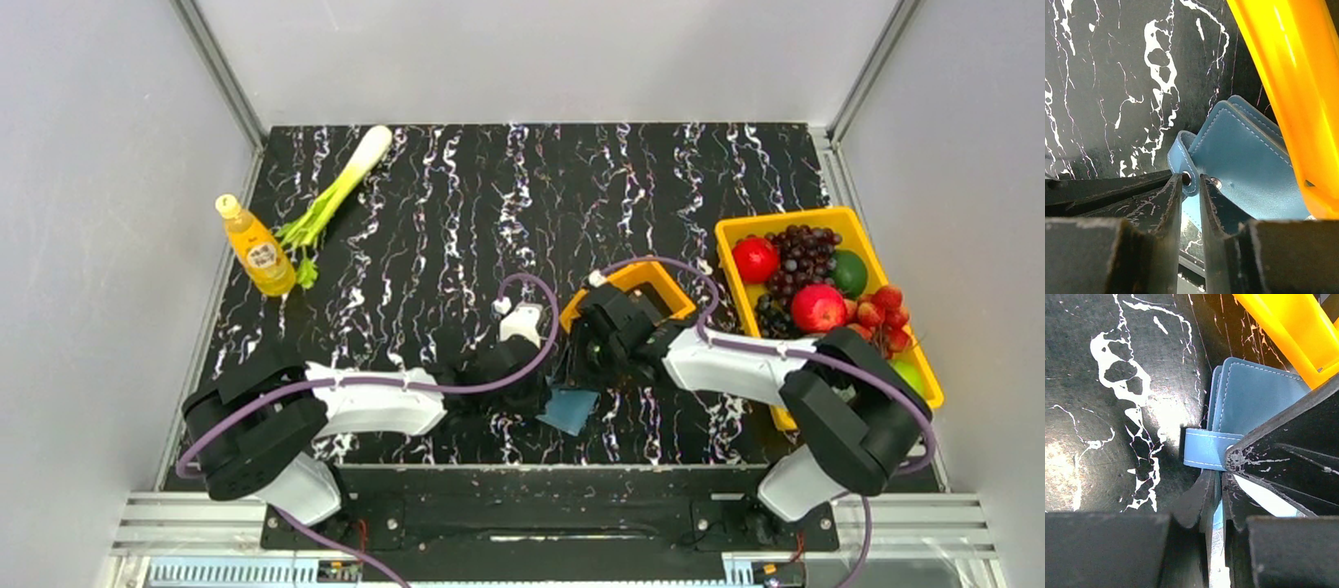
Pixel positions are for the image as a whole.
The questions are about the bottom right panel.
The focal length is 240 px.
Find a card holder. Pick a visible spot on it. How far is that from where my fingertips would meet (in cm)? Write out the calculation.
Where the fingertips would meet: at (1217, 474), depth: about 14.9 cm
Card holder: at (1259, 392), depth: about 14.4 cm
Ahead = object depth - fingertip depth = 14.4 - 14.9 = -0.5 cm
Right of the fingertips: about 2.6 cm
Down from the fingertips: about -5.0 cm
Distance = sqrt(ahead^2 + right^2 + down^2) = sqrt((-0.5)^2 + 2.6^2 + (-5.0)^2) = 5.7 cm
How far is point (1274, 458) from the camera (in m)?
0.109
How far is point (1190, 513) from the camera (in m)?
0.080
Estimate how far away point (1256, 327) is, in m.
0.160
